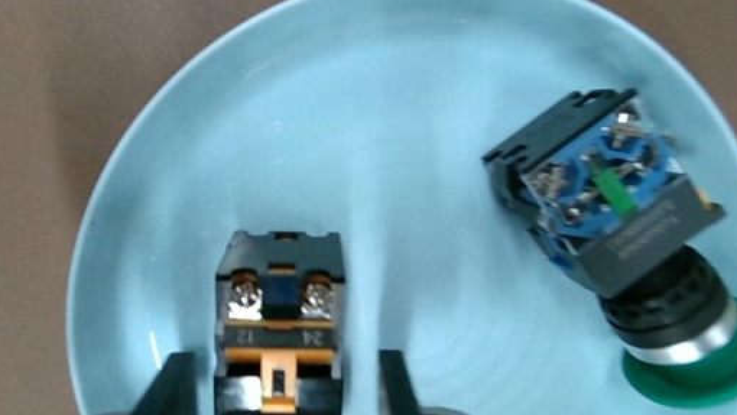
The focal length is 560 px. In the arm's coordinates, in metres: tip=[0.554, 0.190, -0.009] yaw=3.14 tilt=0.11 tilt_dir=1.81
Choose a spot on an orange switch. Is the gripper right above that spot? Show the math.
Orange switch: at (279, 357)
Going straight down, the gripper lands at: (287, 380)
Offset right in the picture ≈ 0.000 m
Offset up in the picture ≈ 0.026 m
Picture right, in the arm's axes = (cos(yaw), sin(yaw)) = (cos(3.14), sin(3.14)) = (-1.000, 0.002)
Picture up, in the arm's axes = (-sin(yaw), cos(yaw)) = (-0.002, -1.000)
Move = offset right × picture right + offset up × picture up = 0.000 × (-1.000, 0.002) + 0.026 × (-0.002, -1.000) = (0.000, -0.026) m
Goal = tip + move = (0.554, 0.190) + (0.000, -0.026) = (0.554, 0.164) m
Distance to move = √(0.000² + (-0.026)²) = 0.026 m
Lined up (within 0.02 m)? 0.026 ≥ 0.02, so no
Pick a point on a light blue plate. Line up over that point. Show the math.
Light blue plate: at (405, 90)
Going straight down, the gripper lands at: (287, 380)
Offset right in the picture ≈ 0.035 m
Offset up in the picture ≈ 0.084 m
Picture right, in the arm's axes = (cos(yaw), sin(yaw)) = (cos(3.14), sin(3.14)) = (-1.000, 0.002)
Picture up, in the arm's axes = (-sin(yaw), cos(yaw)) = (-0.002, -1.000)
Move = offset right × picture right + offset up × picture up = 0.035 × (-1.000, 0.002) + 0.084 × (-0.002, -1.000) = (-0.035, -0.084) m
Goal = tip + move = (0.554, 0.190) + (-0.035, -0.084) = (0.519, 0.106) m
Distance to move = √((-0.035)² + (-0.084)²) = 0.091 m
Lined up before the move (within 0.02 m)? 0.091 ≥ 0.02, so no
